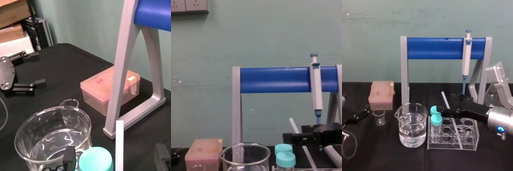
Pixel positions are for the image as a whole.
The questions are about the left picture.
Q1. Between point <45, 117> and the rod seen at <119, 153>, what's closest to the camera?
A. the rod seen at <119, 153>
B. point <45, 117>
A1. A. the rod seen at <119, 153>

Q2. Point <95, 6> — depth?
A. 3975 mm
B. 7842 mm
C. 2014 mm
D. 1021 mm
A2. D. 1021 mm

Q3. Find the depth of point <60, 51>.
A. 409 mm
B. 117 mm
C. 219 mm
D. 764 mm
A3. D. 764 mm

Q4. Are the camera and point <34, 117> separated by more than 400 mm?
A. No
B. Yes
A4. A. No

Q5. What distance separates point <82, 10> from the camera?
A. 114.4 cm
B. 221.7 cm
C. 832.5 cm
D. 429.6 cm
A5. A. 114.4 cm

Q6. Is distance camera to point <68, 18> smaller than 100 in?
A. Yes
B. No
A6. A. Yes

